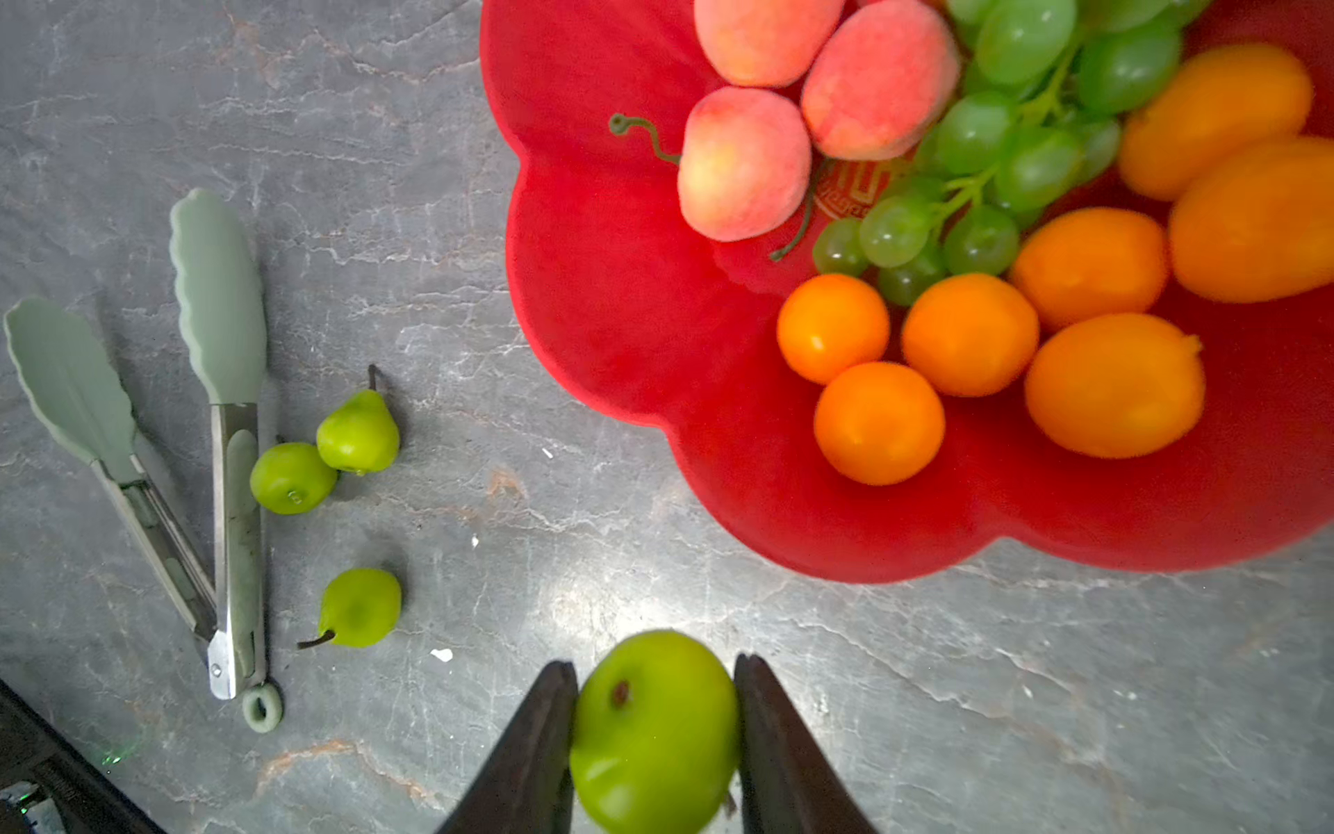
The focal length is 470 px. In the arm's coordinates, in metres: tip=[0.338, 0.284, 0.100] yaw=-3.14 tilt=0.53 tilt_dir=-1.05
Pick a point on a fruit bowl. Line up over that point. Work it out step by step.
Fruit bowl: at (646, 308)
Going straight down, the gripper lands at: (657, 682)
Gap right in the image ≈ -0.021 m
Gap up in the image ≈ 0.084 m
Image right, in the arm's axes = (cos(yaw), sin(yaw)) = (cos(-3.14), sin(-3.14)) = (-1.000, -0.002)
Image up, in the arm's axes = (-sin(yaw), cos(yaw)) = (0.002, -1.000)
Move = gap right × image right + gap up × image up = -0.021 × (-1.000, -0.002) + 0.084 × (0.002, -1.000) = (0.021, -0.084) m
Goal = tip + move = (0.338, 0.284) + (0.021, -0.084) = (0.359, 0.200) m
Length of the move = √(0.021² + (-0.084)²) = 0.087 m
Lined up already (within 0.02 m)? 0.087 ≥ 0.02, so no
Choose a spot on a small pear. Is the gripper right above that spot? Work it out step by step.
Small pear: at (358, 432)
Going straight down, the gripper lands at: (657, 682)
Gap right in the image ≈ -0.150 m
Gap up in the image ≈ 0.042 m
Image right, in the arm's axes = (cos(yaw), sin(yaw)) = (cos(-3.14), sin(-3.14)) = (-1.000, -0.002)
Image up, in the arm's axes = (-sin(yaw), cos(yaw)) = (0.002, -1.000)
Move = gap right × image right + gap up × image up = -0.150 × (-1.000, -0.002) + 0.042 × (0.002, -1.000) = (0.150, -0.042) m
Goal = tip + move = (0.338, 0.284) + (0.150, -0.042) = (0.488, 0.242) m
Length of the move = √(0.150² + (-0.042)²) = 0.156 m
Lined up (within 0.02 m)? 0.156 ≥ 0.02, so no
